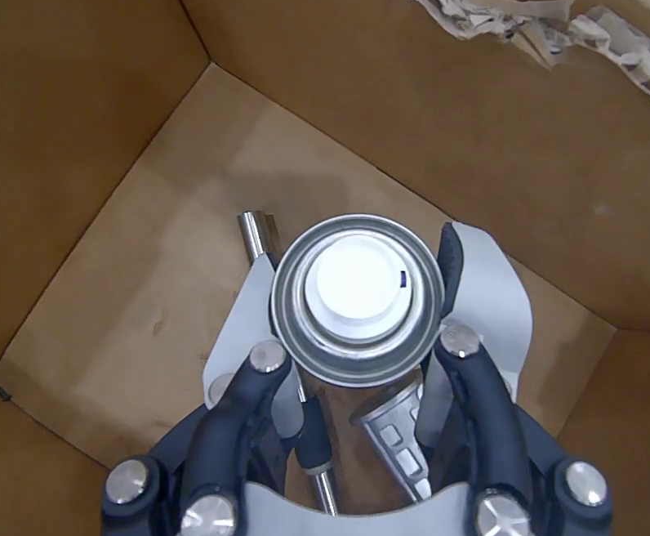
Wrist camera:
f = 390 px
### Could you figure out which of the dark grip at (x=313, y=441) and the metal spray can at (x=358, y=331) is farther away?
Probably the dark grip.

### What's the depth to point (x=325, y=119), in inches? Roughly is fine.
Estimated at 8in.

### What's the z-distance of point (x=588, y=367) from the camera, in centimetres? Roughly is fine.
Estimated at 22cm.

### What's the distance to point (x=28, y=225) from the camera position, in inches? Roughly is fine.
It's 7in away.

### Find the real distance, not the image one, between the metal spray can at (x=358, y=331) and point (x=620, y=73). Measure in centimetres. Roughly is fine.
9cm or so.

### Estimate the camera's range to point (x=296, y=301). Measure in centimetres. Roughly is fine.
Looks like 10cm.

